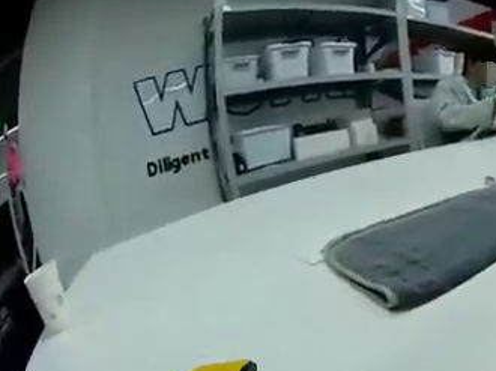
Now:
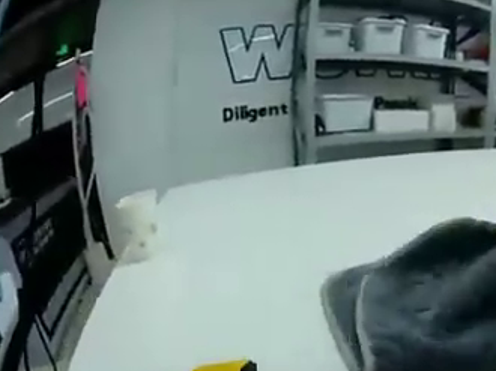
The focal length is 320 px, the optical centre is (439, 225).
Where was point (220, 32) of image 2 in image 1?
[134, 85]
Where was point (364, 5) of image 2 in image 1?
[271, 32]
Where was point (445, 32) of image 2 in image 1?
[352, 46]
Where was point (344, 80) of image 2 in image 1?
[260, 113]
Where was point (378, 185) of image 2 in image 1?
[275, 213]
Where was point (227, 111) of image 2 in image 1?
[151, 166]
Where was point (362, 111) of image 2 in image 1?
[282, 141]
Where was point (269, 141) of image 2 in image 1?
[196, 189]
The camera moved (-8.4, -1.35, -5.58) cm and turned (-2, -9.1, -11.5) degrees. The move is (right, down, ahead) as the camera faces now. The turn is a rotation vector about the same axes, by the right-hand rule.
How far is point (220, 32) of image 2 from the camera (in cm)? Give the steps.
Same point in image 1: (134, 85)
Lens distortion: too large to triangulate
Depth: about 160.5 cm
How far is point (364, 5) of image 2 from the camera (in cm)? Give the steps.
Same point in image 1: (271, 32)
Lens distortion: too large to triangulate
Depth: about 215.4 cm
